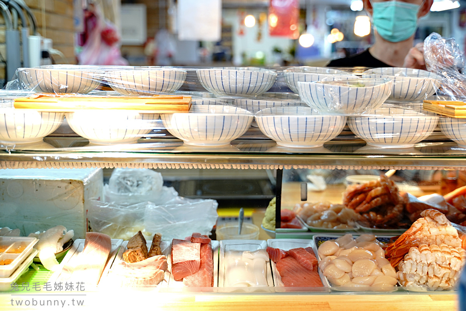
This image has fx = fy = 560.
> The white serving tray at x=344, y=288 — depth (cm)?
Roughly 103.6 centimeters
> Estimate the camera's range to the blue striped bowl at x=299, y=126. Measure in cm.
Roughly 92.9 centimeters
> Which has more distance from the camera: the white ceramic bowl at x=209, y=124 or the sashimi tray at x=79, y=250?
The sashimi tray
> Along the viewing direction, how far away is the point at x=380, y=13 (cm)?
Roughly 154.8 centimeters
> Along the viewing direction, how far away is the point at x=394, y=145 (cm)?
Roughly 97.4 centimeters
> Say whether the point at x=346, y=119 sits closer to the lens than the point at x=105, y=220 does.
Yep
